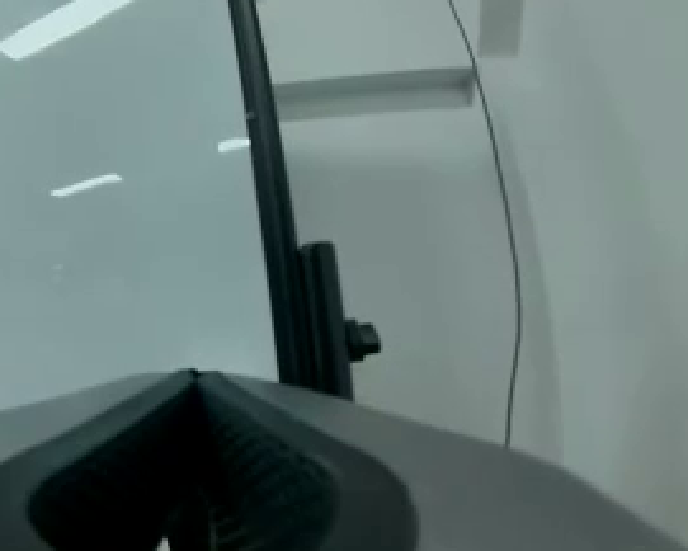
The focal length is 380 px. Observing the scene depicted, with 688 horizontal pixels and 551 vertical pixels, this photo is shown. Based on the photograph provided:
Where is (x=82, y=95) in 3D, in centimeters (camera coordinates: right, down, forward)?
(-19.2, -13.2, 21.9)

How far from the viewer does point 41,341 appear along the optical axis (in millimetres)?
212

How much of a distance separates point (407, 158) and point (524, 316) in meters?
0.36

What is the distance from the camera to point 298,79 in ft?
2.06

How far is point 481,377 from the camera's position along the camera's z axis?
0.72 metres

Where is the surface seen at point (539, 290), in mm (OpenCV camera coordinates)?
(363, 38, 745)

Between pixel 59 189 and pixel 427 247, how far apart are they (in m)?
0.60

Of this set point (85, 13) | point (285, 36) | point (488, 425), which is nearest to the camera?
point (85, 13)

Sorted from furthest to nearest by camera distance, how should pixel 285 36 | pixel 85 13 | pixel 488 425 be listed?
pixel 488 425 → pixel 285 36 → pixel 85 13

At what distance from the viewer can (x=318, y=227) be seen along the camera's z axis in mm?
674

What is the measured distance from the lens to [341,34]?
652 mm

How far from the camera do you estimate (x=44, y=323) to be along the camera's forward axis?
8.36 inches

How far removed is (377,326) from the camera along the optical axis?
684mm

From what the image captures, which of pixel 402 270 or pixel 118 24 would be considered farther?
pixel 402 270

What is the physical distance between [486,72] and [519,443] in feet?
2.28

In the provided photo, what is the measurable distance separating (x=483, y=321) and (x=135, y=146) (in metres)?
0.66

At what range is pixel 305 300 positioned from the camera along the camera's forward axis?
22.4 cm

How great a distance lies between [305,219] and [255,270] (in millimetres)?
452

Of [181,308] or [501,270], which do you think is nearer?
[181,308]

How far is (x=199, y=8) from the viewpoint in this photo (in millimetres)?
229

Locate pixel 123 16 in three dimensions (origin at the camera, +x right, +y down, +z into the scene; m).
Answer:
(-0.166, -0.206, 0.223)

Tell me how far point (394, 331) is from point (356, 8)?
2.001 ft

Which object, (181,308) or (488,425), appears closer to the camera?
(181,308)
